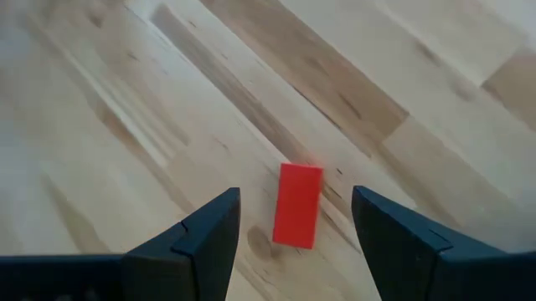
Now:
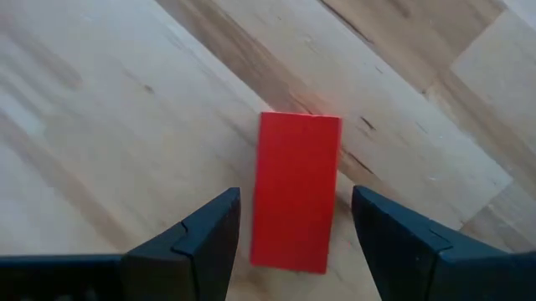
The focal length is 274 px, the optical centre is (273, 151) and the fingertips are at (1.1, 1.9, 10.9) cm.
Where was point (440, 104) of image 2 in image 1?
[378, 164]
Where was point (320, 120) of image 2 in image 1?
[311, 169]
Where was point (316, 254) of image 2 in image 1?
[307, 238]
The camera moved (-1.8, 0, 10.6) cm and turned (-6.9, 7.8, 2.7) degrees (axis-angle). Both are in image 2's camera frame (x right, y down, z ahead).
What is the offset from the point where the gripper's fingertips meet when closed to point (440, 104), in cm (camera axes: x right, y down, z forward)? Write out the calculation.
Same point in image 1: (378, 164)
Lens distortion: small
Corrected for the turn = (378, 164) rotated by (6.9, -7.8, -2.7) degrees = (337, 127)
Shift in x = 337 - 440 = -103 px
Pixels from centre = 337 - 273 = 64 px
Depth = (focal length * move right - pixels from centre * move ahead) / shift = (274 * (-1.8) - 64 * 10.6) / (-103) = (-493.2 - 678.4) / (-103) = -1171.6 / (-103) = 11.4 cm
Right of the camera = (x - centre x) * depth / focal length = (440 - 273) * 11.4 / 274 = 6.9 cm
Down from the camera = (y - centre y) * depth / focal length = (104 - 151) * 11.4 / 274 = -2.0 cm
Offset = (right, down, depth) - fingertips = (6.9, -2.0, 11.4) - (1.1, 1.9, 10.9) = (5.8, -3.9, 0.5) cm
Between the fingers? no
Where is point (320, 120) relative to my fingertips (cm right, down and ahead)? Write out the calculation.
Same point in image 1: (311, 169)
Lens distortion: small
Corrected for the turn = (311, 169) rotated by (6.9, -7.8, -2.7) degrees = (273, 135)
Shift in x = 273 - 320 = -47 px
Pixels from centre = 273 - 273 = 0 px
Depth = (focal length * move right - pixels from centre * move ahead) / shift = (274 * (-1.8) - 0 * 10.6) / (-47) = (-493.2 - 0) / (-47) = -493.2 / (-47) = 10.5 cm
Right of the camera = (x - centre x) * depth / focal length = (320 - 273) * 10.5 / 274 = 1.8 cm
Down from the camera = (y - centre y) * depth / focal length = (120 - 151) * 10.5 / 274 = -1.2 cm
Offset = (right, down, depth) - fingertips = (1.8, -1.2, 10.5) - (1.1, 1.9, 10.9) = (0.7, -3.1, -0.4) cm
Between the fingers? no
